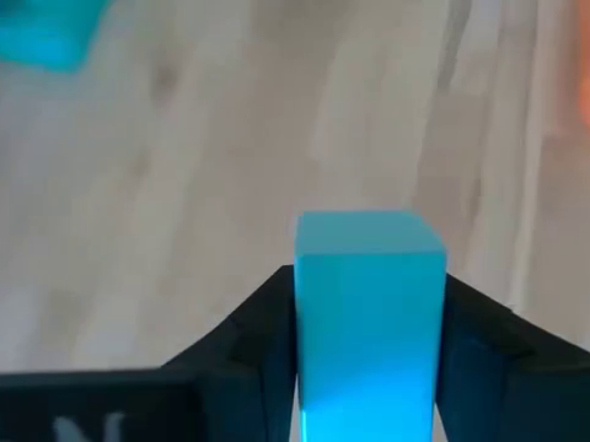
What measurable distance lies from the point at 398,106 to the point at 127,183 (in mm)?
252

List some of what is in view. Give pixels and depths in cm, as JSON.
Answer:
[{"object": "teal block", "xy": [369, 306], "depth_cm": 8.5}]

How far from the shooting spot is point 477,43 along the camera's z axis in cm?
34.4

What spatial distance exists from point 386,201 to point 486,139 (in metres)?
0.100

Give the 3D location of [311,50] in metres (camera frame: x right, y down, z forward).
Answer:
(0.016, -0.161, 0.372)

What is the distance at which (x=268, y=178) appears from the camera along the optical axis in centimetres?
34.4

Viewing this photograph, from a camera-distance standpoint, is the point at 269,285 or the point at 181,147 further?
the point at 181,147

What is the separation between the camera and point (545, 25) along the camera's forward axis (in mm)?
337

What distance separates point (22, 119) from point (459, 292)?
460mm

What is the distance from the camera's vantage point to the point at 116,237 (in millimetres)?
354

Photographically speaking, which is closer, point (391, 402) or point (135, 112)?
point (391, 402)

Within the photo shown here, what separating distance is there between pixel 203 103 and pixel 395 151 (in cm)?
18.4

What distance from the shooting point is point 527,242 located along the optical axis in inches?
11.50

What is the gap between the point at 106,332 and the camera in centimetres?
33.2

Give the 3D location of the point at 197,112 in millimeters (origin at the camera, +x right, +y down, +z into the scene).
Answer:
(-90, -101, 375)

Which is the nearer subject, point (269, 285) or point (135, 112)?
point (269, 285)

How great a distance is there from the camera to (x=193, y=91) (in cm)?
38.2

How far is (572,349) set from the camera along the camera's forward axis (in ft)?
0.197
